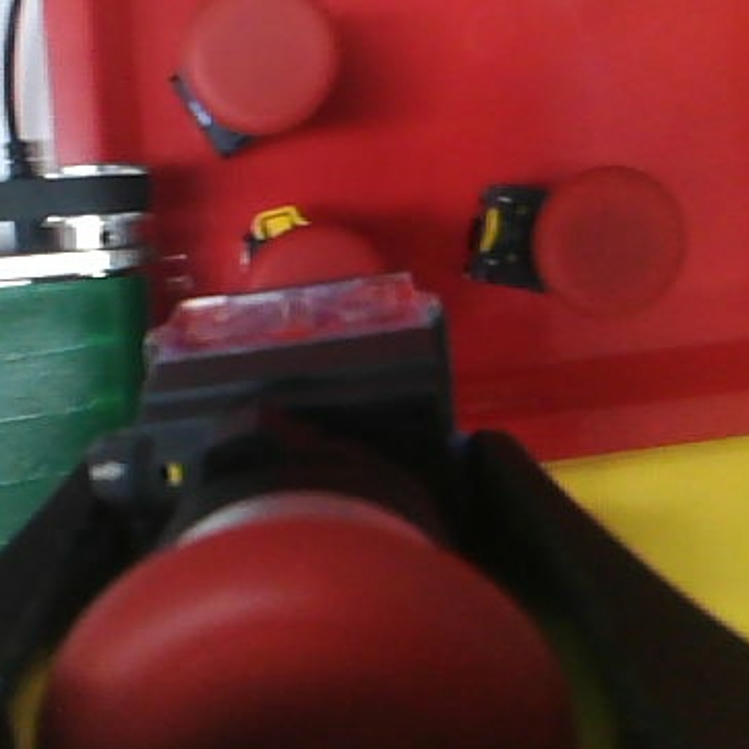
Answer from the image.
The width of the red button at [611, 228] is 37 millimeters.
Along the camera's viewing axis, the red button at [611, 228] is 250 millimeters out.
